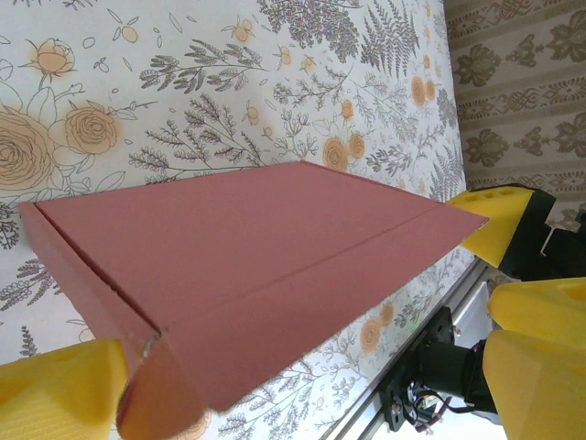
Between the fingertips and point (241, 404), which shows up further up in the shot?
The fingertips
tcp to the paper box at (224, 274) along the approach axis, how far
35mm
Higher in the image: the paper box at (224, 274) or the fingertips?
The paper box at (224, 274)
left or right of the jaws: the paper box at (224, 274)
Left
